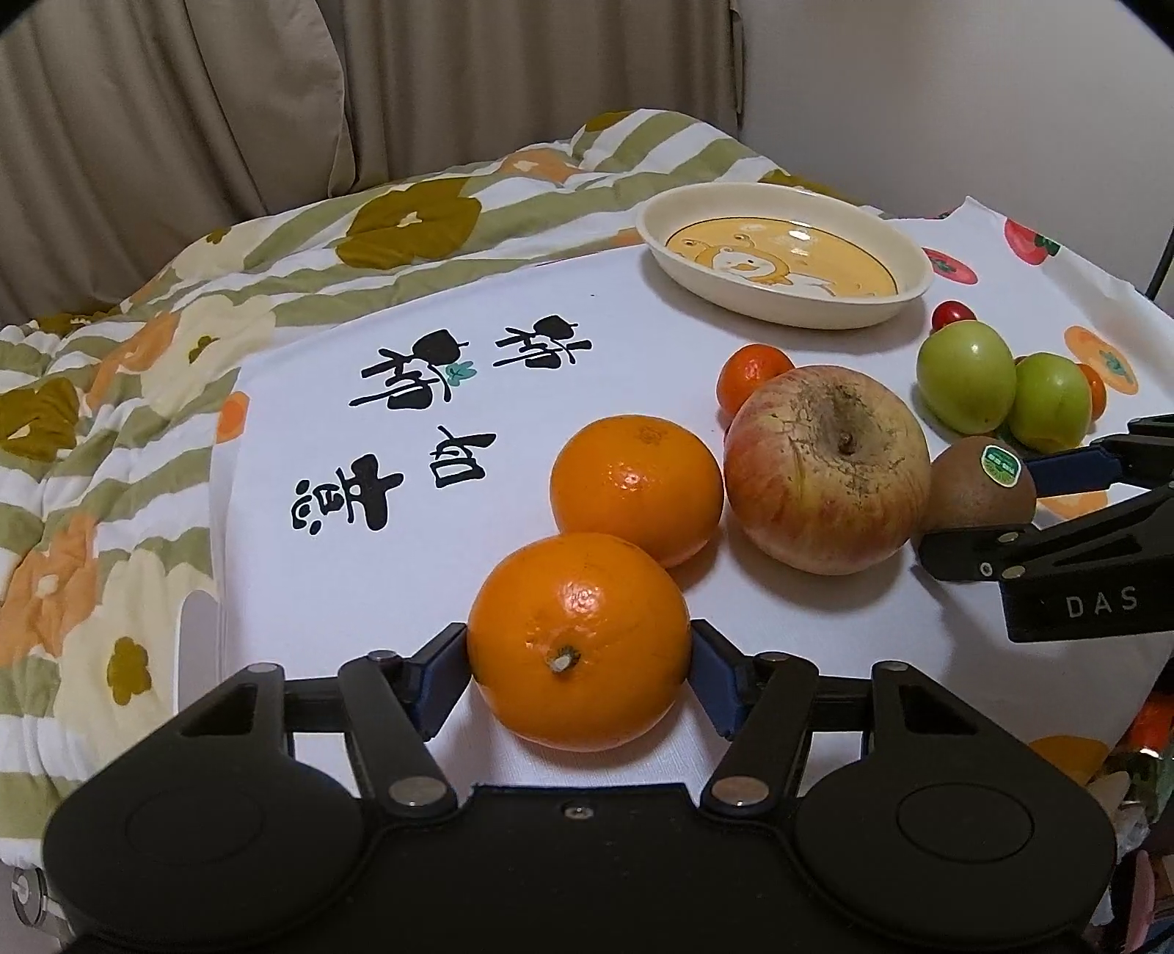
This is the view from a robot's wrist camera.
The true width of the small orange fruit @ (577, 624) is 6 centimeters.
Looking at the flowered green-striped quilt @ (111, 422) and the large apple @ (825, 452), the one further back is the flowered green-striped quilt.
